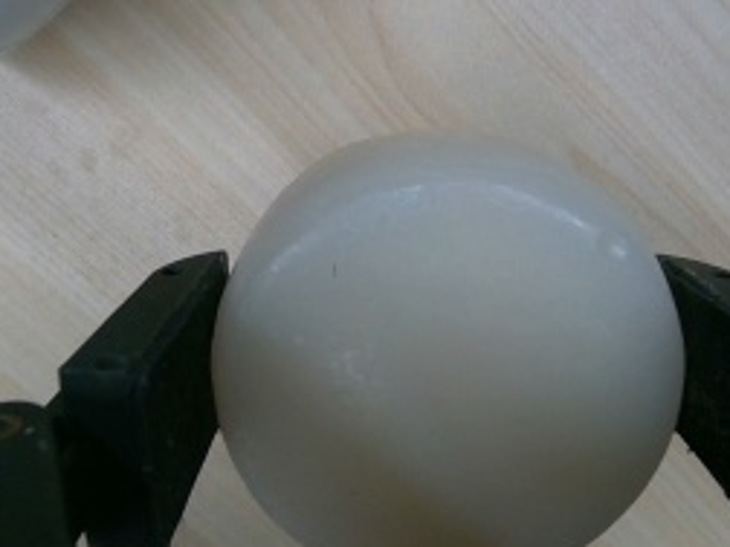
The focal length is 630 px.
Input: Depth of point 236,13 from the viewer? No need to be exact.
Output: The depth is 15 cm.
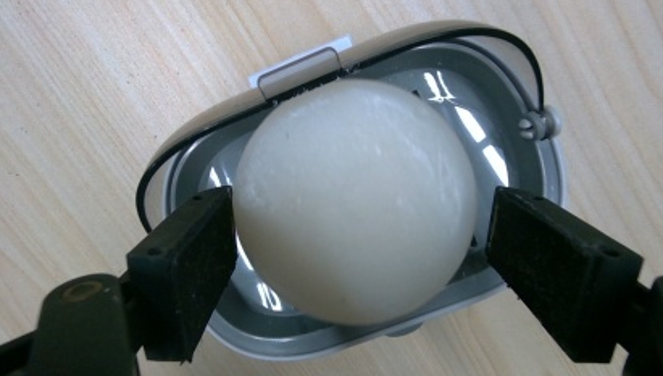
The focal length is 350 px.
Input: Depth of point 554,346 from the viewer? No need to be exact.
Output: The depth is 17 cm.
